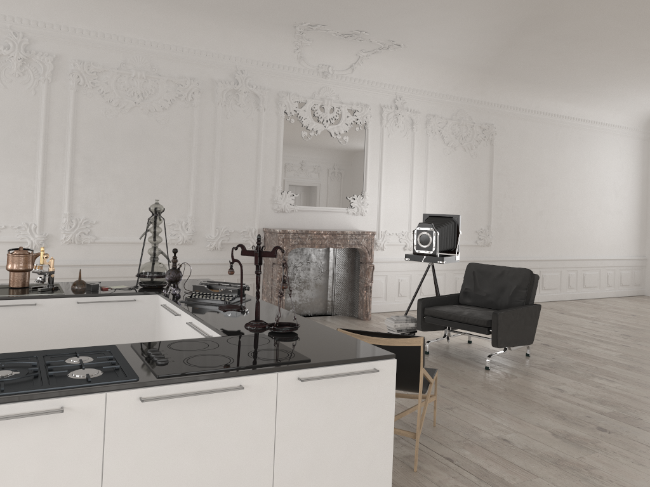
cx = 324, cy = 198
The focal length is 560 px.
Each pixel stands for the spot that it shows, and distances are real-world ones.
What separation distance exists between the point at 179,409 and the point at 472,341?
17.7ft

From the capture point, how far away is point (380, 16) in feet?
21.6

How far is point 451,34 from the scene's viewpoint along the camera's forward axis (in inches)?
281

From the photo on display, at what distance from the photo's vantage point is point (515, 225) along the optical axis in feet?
32.5

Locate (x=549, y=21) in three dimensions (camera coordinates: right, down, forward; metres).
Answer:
(2.61, -2.07, 6.52)

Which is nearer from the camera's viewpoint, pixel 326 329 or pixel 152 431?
pixel 152 431

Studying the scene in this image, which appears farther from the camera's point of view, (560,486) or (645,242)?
(645,242)

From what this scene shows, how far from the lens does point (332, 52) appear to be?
25.8ft

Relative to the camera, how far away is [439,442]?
3.72 meters

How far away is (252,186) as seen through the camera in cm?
746

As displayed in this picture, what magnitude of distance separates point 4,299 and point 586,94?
32.2 ft

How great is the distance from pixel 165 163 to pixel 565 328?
5.83 m

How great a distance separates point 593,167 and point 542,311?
346 cm

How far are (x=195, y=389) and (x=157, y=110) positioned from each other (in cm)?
534

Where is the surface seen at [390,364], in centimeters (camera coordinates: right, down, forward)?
(29, 73, 246)

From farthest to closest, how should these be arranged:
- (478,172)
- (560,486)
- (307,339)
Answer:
(478,172)
(560,486)
(307,339)

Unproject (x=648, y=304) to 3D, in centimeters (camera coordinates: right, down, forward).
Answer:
(603, 198, 1046)

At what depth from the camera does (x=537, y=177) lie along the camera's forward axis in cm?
1017

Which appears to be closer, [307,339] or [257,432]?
[257,432]

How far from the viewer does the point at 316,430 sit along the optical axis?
2.28m

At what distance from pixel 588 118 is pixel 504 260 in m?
3.48

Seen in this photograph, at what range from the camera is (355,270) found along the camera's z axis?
804 centimetres

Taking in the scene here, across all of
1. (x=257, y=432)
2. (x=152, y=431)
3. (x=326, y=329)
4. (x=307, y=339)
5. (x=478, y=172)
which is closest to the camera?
(x=152, y=431)
